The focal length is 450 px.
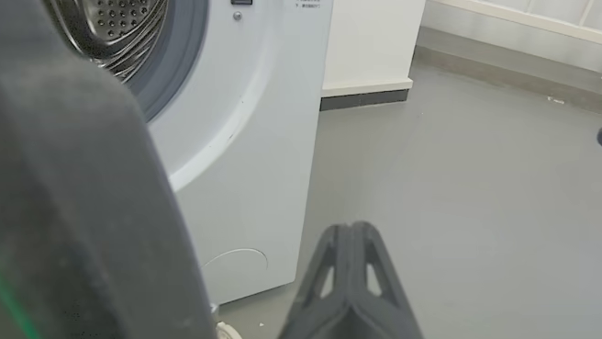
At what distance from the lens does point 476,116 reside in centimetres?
139.7

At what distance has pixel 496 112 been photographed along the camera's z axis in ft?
4.719

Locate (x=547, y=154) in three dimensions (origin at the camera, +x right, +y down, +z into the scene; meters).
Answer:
(0.718, -0.047, 1.240)

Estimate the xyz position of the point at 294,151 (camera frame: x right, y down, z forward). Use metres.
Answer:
(-0.009, -0.023, 0.584)

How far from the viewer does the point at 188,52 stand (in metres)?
0.479

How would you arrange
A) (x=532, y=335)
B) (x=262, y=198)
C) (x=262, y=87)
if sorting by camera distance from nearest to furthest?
(x=262, y=87) < (x=262, y=198) < (x=532, y=335)

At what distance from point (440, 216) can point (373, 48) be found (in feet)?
1.804

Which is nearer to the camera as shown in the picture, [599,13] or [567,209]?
[567,209]

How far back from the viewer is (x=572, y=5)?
1.604m

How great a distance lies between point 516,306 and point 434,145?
0.556 meters

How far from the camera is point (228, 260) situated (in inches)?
25.49

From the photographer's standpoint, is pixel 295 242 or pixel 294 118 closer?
pixel 294 118

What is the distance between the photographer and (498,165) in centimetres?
116.4

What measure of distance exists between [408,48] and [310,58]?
899 millimetres

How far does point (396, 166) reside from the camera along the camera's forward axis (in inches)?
43.97

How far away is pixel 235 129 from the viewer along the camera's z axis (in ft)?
1.750

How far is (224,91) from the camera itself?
519 millimetres

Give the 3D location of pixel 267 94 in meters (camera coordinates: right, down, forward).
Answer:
(-0.037, -0.083, 0.521)

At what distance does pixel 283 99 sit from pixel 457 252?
1.766 feet

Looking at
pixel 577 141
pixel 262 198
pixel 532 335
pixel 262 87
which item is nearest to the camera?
pixel 262 87

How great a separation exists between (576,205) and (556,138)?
0.363m

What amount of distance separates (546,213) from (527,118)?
531 mm

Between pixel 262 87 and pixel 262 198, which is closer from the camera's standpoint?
pixel 262 87
